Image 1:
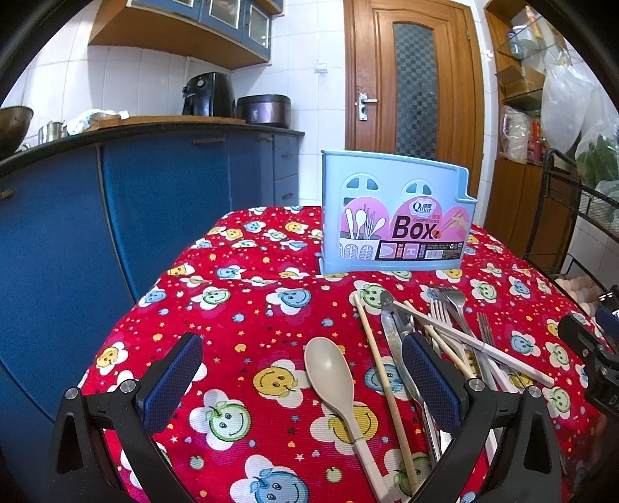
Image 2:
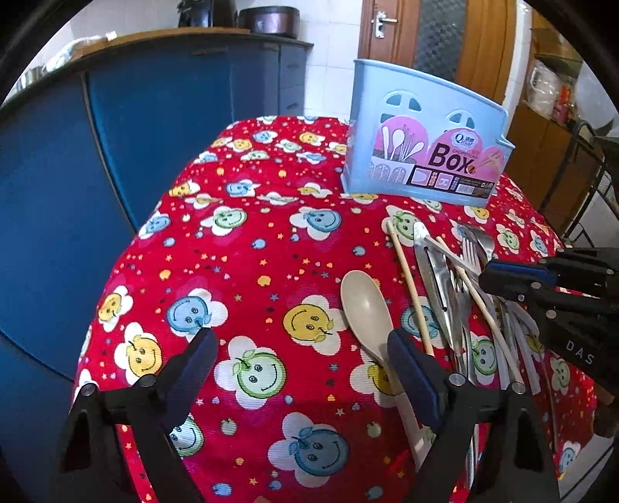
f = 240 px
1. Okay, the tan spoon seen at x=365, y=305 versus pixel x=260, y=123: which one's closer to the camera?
The tan spoon seen at x=365, y=305.
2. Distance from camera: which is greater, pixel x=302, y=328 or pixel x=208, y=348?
Pixel x=302, y=328.
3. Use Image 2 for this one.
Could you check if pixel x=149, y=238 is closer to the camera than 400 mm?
Yes.
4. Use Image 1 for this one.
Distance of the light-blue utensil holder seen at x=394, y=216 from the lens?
~227 mm.
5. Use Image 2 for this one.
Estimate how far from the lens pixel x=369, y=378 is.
~116 mm.
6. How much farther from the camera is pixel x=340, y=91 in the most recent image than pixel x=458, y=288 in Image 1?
881 mm.
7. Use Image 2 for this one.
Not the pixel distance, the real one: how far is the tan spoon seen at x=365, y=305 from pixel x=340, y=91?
~1424 mm.
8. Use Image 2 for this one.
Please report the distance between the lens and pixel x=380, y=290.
~157 mm.
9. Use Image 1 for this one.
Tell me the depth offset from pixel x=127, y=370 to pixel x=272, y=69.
~1025 mm.
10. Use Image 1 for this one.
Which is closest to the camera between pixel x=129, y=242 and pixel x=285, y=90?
Pixel x=129, y=242.
